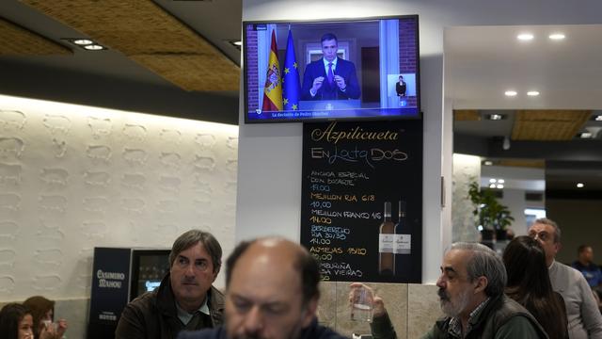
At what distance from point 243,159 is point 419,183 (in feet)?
3.55

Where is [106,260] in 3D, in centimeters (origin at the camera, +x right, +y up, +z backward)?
(-198, -93, -881)

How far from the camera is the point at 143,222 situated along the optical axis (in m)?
9.43

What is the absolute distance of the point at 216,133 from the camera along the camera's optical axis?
389 inches

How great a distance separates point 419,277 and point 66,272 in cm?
499

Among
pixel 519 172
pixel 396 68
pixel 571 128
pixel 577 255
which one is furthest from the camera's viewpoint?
pixel 577 255

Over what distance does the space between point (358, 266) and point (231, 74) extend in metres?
3.59

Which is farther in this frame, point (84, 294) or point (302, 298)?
point (84, 294)

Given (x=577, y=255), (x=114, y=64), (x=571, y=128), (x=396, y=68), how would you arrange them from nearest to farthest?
(x=396, y=68)
(x=114, y=64)
(x=571, y=128)
(x=577, y=255)

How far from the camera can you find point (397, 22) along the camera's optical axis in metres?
5.05

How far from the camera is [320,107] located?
5.14 meters

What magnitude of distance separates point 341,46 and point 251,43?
21.9 inches

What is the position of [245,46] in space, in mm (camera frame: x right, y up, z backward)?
(-341, 748, -5262)

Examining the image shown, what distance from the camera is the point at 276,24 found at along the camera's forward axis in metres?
5.21

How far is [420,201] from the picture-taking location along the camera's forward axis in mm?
5086

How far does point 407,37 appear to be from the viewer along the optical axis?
5.03 m

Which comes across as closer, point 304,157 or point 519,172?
point 304,157

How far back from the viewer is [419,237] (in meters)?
5.06

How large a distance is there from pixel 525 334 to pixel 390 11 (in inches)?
103

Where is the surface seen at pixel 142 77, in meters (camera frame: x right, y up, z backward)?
(-1.68, 0.97, -9.15)

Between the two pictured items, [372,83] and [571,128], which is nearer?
[372,83]

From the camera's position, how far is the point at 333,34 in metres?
5.17

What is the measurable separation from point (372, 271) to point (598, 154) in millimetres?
9314
